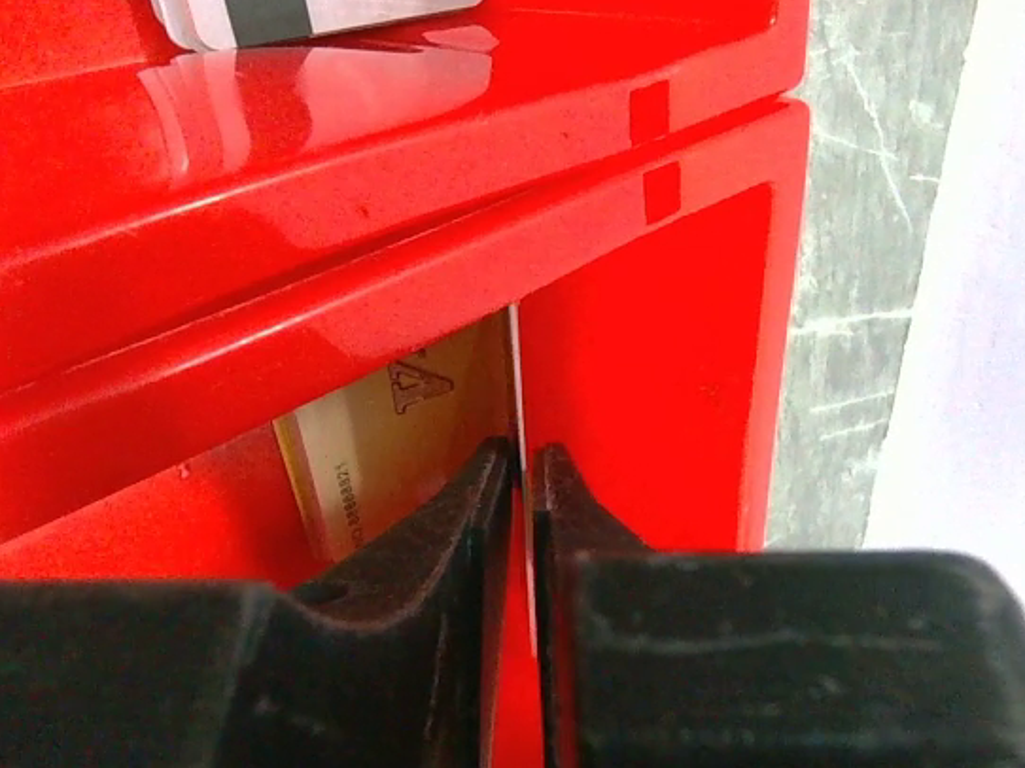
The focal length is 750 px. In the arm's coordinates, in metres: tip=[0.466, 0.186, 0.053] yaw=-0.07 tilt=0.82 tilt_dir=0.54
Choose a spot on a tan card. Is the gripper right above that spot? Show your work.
Tan card: pixel (388, 430)
Where the gripper would land: (480, 410)
Gap right in the image ≈ -0.019 m
Gap up in the image ≈ 0.000 m
Image right, in the arm's axes = (cos(yaw), sin(yaw)) = (cos(-0.07), sin(-0.07)) = (0.998, -0.070)
Image up, in the arm's axes = (-sin(yaw), cos(yaw)) = (0.070, 0.998)
Move = gap right · image right + gap up · image up = -0.019 · (0.998, -0.070) + 0.000 · (0.070, 0.998) = (-0.019, 0.001) m
New position = tip + move = (0.466, 0.186) + (-0.019, 0.001) = (0.447, 0.187) m
Length of the move = √((-0.019)² + 0.001²) = 0.019 m
Lined up (within 0.02 m)? 0.019 < 0.02, so yes
